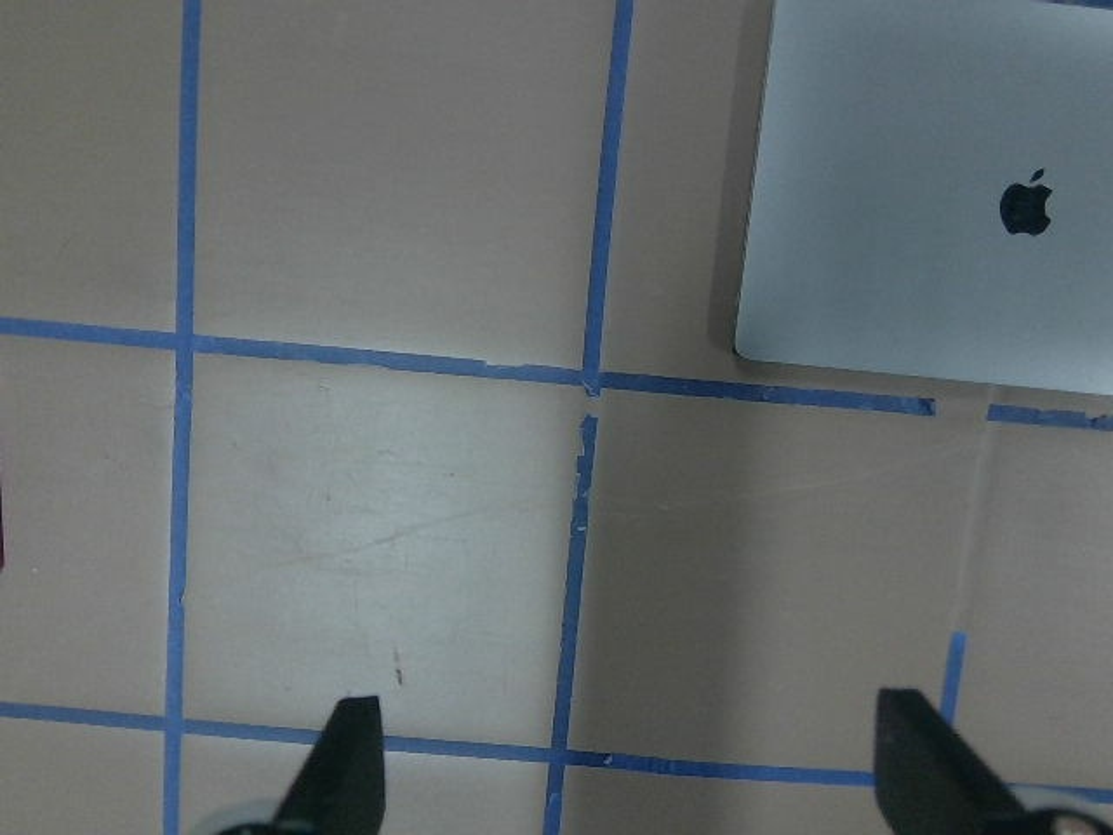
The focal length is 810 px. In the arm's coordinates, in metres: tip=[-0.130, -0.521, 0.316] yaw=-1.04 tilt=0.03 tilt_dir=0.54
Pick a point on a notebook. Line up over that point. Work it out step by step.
Notebook: at (920, 192)
Going straight down, the gripper lands at: (586, 471)
Gap right in the image ≈ 0.190 m
Gap up in the image ≈ 0.156 m
Image right, in the arm's axes = (cos(yaw), sin(yaw)) = (cos(-1.04), sin(-1.04)) = (0.506, -0.862)
Image up, in the arm's axes = (-sin(yaw), cos(yaw)) = (0.862, 0.506)
Move = gap right * image right + gap up * image up = 0.190 * (0.506, -0.862) + 0.156 * (0.862, 0.506) = (0.231, -0.085) m
Target = tip + move = (-0.130, -0.521) + (0.231, -0.085) = (0.101, -0.606) m
Distance to move = sqrt(0.231^2 + (-0.085)^2) = 0.246 m
Lined up before moving (within 0.02 m)? 0.246 >= 0.02, so no
